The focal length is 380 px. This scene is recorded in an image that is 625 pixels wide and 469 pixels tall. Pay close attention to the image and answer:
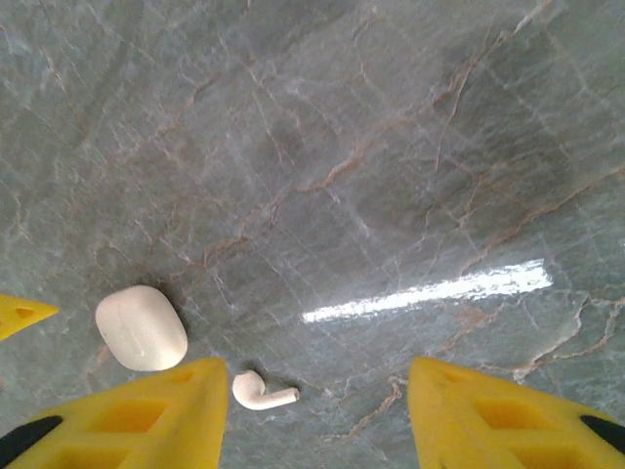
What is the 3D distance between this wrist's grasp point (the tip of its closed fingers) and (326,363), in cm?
8.1

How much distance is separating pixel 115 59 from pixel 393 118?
0.383 feet

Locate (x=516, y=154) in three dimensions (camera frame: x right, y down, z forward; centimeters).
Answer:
(5.9, -2.3, 11.3)

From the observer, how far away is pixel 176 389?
73 millimetres

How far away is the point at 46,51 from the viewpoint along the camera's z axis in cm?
16.7

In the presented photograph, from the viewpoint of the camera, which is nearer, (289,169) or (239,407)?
(289,169)

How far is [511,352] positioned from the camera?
5.33 inches

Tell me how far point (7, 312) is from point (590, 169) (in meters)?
0.211

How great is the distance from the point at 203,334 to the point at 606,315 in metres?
0.170

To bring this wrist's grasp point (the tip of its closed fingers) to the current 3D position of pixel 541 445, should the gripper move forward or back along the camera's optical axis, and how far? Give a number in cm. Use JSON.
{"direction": "back", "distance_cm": 3.6}

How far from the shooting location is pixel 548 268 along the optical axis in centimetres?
12.1

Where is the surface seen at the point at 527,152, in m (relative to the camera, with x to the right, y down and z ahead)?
(0.062, -0.023, 0.111)

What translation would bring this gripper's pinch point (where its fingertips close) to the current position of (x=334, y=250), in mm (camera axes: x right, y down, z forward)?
(7, -28, 55)

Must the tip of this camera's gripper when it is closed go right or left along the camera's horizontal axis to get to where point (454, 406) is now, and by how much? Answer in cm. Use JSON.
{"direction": "right", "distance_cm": 2.4}

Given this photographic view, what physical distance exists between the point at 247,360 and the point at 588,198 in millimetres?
157

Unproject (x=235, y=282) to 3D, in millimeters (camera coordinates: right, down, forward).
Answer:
(-37, 23, 174)

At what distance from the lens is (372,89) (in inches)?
4.78

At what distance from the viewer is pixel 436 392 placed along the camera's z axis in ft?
0.240

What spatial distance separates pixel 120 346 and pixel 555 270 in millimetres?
193

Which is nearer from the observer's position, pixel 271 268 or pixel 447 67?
pixel 447 67

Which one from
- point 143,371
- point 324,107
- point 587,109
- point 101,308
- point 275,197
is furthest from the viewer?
point 143,371

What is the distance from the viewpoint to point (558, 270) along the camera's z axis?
120 mm

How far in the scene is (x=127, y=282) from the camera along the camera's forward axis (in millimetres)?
204

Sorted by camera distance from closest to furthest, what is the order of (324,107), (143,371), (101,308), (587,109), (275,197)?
1. (587,109)
2. (324,107)
3. (275,197)
4. (101,308)
5. (143,371)

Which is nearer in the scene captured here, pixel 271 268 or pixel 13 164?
pixel 271 268

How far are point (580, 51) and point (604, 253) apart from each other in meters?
0.058

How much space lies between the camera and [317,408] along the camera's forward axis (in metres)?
0.183
